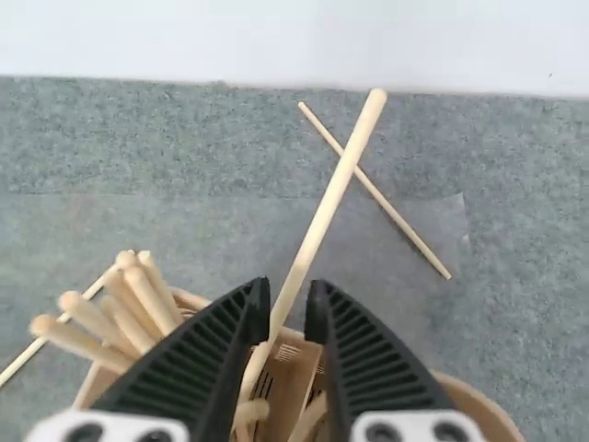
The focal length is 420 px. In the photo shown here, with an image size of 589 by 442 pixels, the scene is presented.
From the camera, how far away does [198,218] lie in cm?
33.1

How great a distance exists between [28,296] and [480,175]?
1.210ft

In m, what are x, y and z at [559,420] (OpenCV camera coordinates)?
(0.190, 0.143, 0.294)

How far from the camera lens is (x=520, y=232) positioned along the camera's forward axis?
34.1cm

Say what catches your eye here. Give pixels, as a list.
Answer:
- single chopstick [336, 184]
- basket [285, 368]

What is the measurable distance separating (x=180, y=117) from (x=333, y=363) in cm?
31.0

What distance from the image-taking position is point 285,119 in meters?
0.365

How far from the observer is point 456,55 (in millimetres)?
361

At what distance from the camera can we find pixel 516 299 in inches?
12.69

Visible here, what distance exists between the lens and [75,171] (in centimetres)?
34.2

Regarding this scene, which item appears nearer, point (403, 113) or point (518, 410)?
point (518, 410)

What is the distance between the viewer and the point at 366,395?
0.281 feet

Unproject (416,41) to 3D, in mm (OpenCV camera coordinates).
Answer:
(104, -146, 349)

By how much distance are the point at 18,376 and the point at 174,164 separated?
7.40 inches

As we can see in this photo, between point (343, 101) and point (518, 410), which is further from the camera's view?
point (343, 101)

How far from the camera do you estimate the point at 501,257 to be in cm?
33.3

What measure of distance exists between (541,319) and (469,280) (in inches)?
2.31
